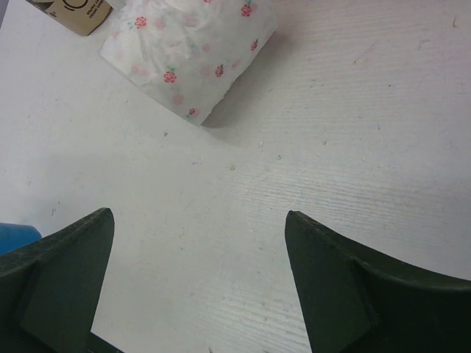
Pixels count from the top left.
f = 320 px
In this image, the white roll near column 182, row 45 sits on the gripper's left.
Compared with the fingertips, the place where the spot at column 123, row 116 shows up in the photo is higher.
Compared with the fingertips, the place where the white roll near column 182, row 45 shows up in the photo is higher.
